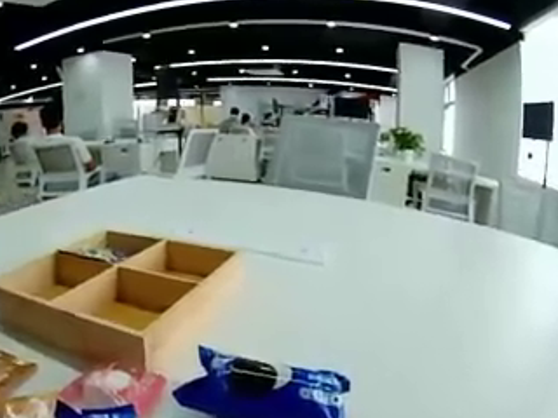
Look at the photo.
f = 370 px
**Which of the white table located at (x=466, y=335) and the spot at (x=168, y=152) is at the front, depth-wise?**
The white table located at (x=466, y=335).

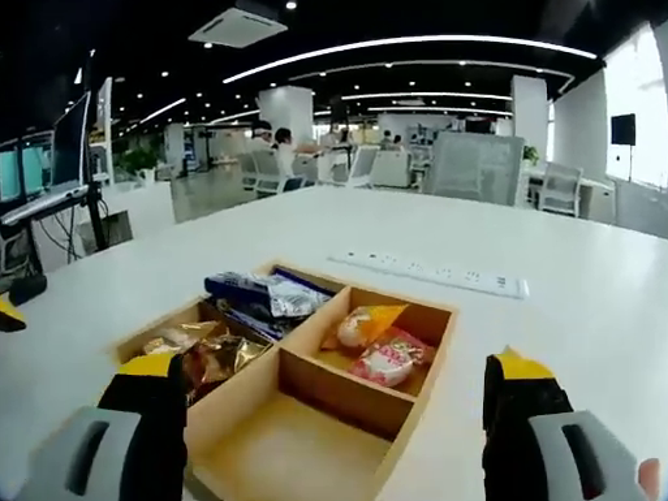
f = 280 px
**Which of the long white strip located at (x=430, y=271) and the wooden box located at (x=313, y=397) is at the front, depth-wise?**
The wooden box.

